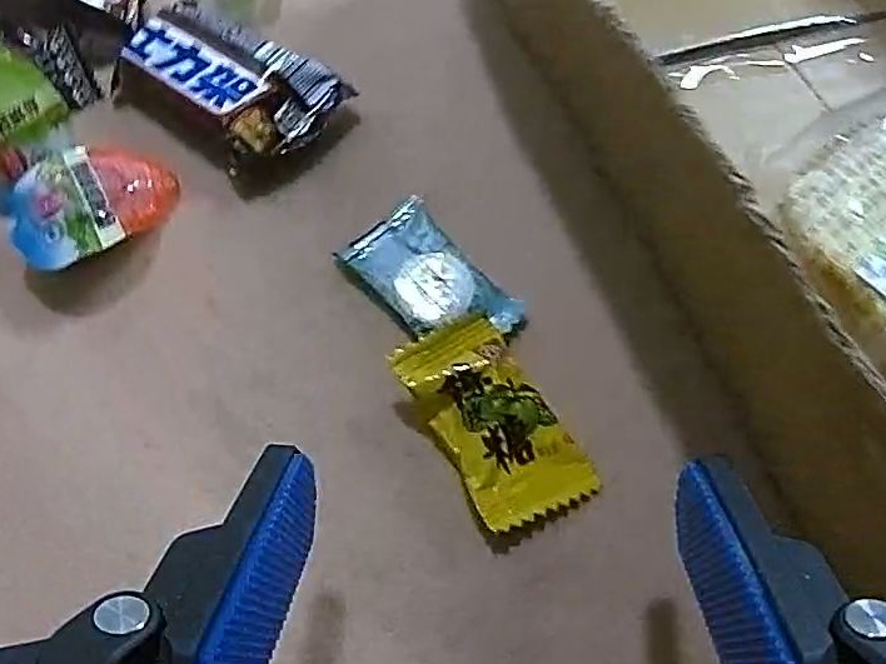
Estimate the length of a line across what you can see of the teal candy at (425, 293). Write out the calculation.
Actual size ≈ 2.3 cm
Opposite edges: (396, 322), (465, 255)
Size in the image = √((465 − 396)² + (322 − 255)²) = 96 px
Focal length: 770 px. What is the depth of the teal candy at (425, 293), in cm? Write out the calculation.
Distance = focal length × actual size ÷ size in the image = 770 × 2.3 ÷ 96 = 18.4 cm
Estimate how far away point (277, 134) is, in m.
0.201
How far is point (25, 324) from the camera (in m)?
0.178
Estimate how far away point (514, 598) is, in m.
0.148
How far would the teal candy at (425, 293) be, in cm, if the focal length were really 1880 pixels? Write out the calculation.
Distance = focal length × actual size ÷ size in the image = 1880 × 2.3 ÷ 96 = 45.0 cm
